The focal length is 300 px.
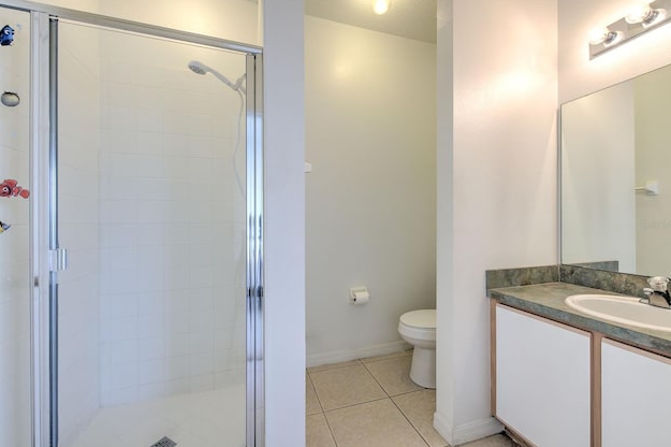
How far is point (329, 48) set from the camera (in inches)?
92.0

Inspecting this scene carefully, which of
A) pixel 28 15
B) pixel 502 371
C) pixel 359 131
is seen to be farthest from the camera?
pixel 359 131

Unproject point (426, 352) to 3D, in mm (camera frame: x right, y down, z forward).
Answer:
(628, 890, 2056)

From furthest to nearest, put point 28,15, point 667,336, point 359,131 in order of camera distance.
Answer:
point 359,131 → point 28,15 → point 667,336

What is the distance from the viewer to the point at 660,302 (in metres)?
1.23

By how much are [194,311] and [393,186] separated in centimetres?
175

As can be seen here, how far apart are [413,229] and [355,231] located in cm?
55

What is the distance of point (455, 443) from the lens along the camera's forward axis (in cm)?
151

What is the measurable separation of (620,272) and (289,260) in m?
1.62

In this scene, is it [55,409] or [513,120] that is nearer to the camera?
[55,409]

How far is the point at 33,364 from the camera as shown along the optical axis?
116 centimetres

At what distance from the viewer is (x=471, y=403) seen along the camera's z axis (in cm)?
157

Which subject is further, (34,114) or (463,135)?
(463,135)

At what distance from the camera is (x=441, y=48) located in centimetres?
157

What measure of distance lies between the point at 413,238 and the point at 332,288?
0.85m

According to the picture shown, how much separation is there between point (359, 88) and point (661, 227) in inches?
79.1

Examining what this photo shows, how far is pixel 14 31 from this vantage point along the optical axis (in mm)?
1109

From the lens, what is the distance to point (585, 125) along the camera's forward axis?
1618 mm

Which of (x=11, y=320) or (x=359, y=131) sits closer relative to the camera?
(x=11, y=320)

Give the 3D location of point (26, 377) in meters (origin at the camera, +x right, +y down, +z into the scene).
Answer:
(-1.20, 0.60, 1.17)

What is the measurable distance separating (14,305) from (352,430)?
1615mm

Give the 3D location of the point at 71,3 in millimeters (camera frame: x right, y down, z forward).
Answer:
(-1307, -1087, 1494)

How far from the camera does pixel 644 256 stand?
1.38 metres
